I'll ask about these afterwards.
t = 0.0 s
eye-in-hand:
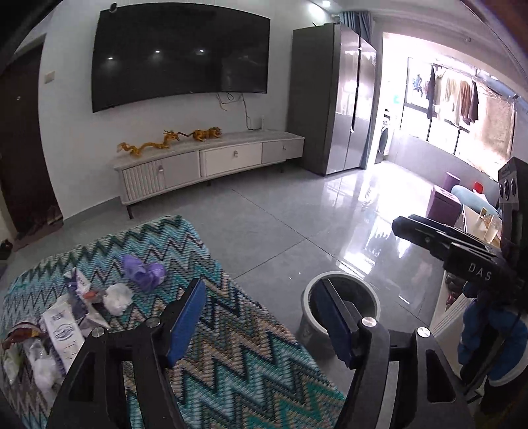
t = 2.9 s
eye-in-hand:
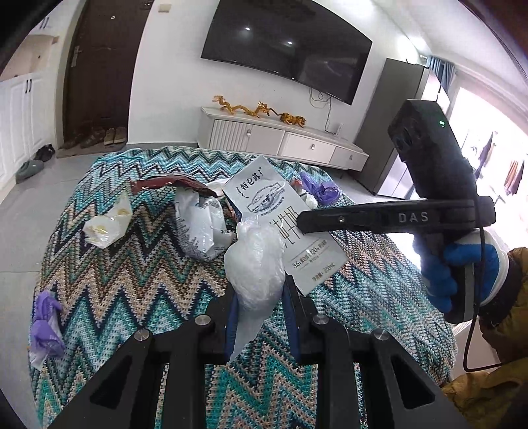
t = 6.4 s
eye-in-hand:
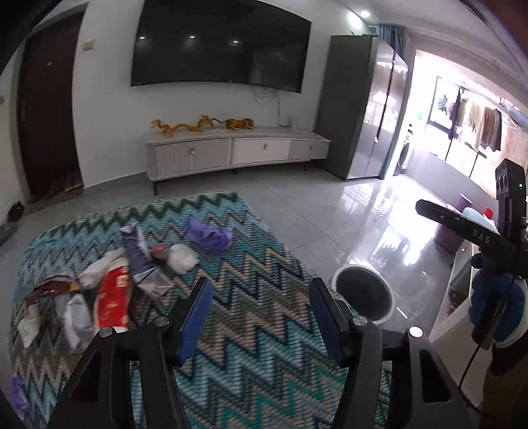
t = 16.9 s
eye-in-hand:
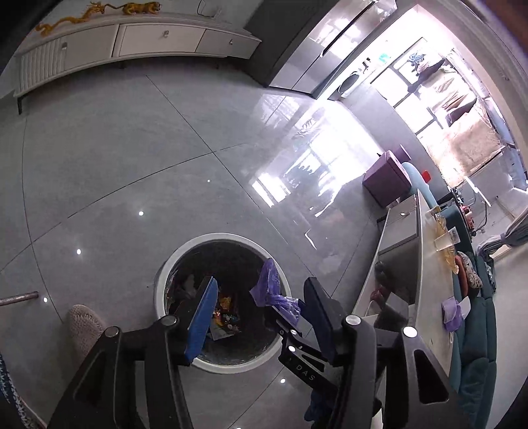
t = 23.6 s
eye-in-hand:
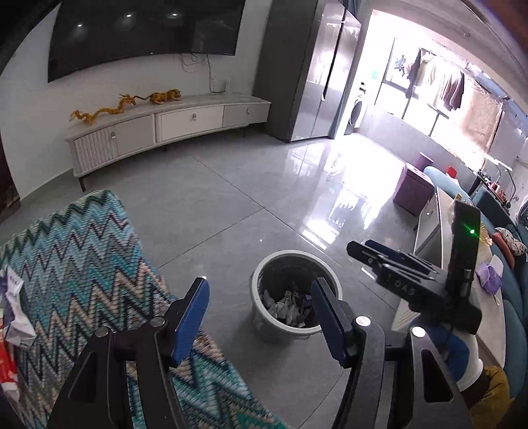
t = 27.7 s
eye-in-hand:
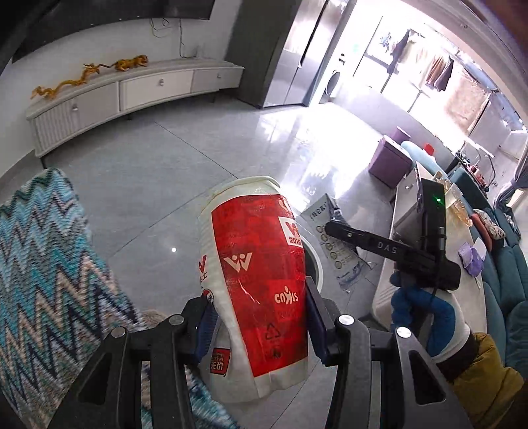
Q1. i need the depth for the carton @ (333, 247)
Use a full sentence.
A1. The carton @ (333, 247) sits 24 centimeters from the camera.

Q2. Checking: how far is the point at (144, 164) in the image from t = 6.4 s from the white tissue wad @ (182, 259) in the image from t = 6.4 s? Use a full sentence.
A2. Measured in 3D, the distance from the point at (144, 164) in the image from t = 6.4 s to the white tissue wad @ (182, 259) in the image from t = 6.4 s is 148 centimeters.

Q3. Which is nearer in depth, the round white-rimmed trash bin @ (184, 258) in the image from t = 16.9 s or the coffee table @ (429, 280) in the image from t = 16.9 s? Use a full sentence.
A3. Of the round white-rimmed trash bin @ (184, 258) in the image from t = 16.9 s and the coffee table @ (429, 280) in the image from t = 16.9 s, nearest the camera position is the round white-rimmed trash bin.

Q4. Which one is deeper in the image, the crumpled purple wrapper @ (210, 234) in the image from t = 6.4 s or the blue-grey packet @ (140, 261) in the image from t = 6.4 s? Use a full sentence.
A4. Between the blue-grey packet @ (140, 261) in the image from t = 6.4 s and the crumpled purple wrapper @ (210, 234) in the image from t = 6.4 s, the greater distance from the camera belongs to the crumpled purple wrapper.

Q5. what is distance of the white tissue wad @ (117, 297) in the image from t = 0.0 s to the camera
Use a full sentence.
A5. The distance from the camera to the white tissue wad @ (117, 297) in the image from t = 0.0 s comes out to 24 centimeters.

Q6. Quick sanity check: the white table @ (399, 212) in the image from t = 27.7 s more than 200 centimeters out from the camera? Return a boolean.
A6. false

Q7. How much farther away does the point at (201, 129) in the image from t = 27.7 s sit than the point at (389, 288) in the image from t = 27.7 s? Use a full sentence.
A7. The point at (201, 129) in the image from t = 27.7 s is more remote from the camera than the point at (389, 288) in the image from t = 27.7 s by 61 centimeters.

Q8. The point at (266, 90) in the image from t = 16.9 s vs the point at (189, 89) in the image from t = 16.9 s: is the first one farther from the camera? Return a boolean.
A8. true

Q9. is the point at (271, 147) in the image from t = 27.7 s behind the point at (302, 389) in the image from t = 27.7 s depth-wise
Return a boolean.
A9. true

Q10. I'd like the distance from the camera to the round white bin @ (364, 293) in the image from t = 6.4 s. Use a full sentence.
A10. The round white bin @ (364, 293) in the image from t = 6.4 s sits 67 centimeters from the camera.

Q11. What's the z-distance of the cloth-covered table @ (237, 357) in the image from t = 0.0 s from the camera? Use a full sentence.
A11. The cloth-covered table @ (237, 357) in the image from t = 0.0 s is at a depth of 22 centimeters.

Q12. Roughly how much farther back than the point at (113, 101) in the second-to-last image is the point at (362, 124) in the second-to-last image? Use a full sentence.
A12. Behind the point at (113, 101) in the second-to-last image, at a greater camera distance, sits the point at (362, 124) in the second-to-last image, by 221 centimeters.

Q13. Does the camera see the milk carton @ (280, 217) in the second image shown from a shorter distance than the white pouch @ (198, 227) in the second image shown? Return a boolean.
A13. true

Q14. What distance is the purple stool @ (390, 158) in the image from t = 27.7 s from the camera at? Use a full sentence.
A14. As far as I can tell, the purple stool @ (390, 158) in the image from t = 27.7 s is 137 centimeters from the camera.

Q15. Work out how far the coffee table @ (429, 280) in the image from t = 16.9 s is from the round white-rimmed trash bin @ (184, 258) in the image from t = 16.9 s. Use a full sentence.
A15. The vector from the coffee table @ (429, 280) in the image from t = 16.9 s to the round white-rimmed trash bin @ (184, 258) in the image from t = 16.9 s has a length of 73 centimeters.

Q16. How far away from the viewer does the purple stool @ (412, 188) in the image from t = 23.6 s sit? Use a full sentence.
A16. The estimated depth of the purple stool @ (412, 188) in the image from t = 23.6 s from the camera is 135 centimeters.

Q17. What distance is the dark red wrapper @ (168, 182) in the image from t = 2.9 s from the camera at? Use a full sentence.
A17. Relative to the camera, the dark red wrapper @ (168, 182) in the image from t = 2.9 s sits at a depth of 19 centimeters.

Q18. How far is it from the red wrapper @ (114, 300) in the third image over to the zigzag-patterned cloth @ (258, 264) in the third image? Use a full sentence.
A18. Taking depth into account, the red wrapper @ (114, 300) in the third image and the zigzag-patterned cloth @ (258, 264) in the third image are 23 centimeters apart.

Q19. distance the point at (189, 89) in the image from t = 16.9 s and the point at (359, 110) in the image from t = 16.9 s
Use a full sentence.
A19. A straight line from the point at (189, 89) in the image from t = 16.9 s to the point at (359, 110) in the image from t = 16.9 s would be 315 centimeters long.

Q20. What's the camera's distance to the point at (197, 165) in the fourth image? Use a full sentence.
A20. The point at (197, 165) in the fourth image has a depth from the camera of 73 centimeters.

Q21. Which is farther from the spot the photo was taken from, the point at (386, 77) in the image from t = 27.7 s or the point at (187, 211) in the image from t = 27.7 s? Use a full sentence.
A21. Checking the point at (386, 77) in the image from t = 27.7 s against the point at (187, 211) in the image from t = 27.7 s, the farther from the camera turns out to be the point at (386, 77) in the image from t = 27.7 s.

